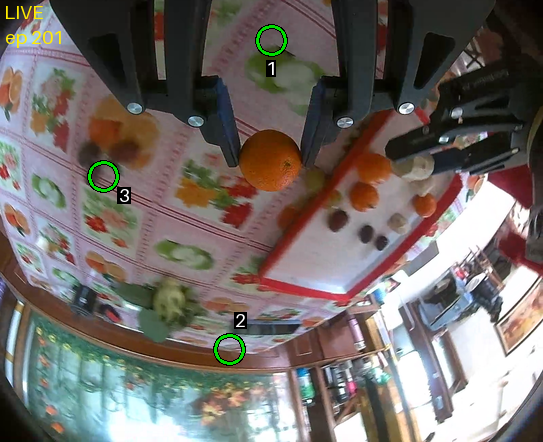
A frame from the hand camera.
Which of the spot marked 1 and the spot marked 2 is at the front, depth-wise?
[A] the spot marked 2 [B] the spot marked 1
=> [B] the spot marked 1
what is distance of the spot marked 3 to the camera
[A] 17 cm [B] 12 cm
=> [A] 17 cm
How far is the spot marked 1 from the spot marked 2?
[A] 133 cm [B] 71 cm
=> [B] 71 cm
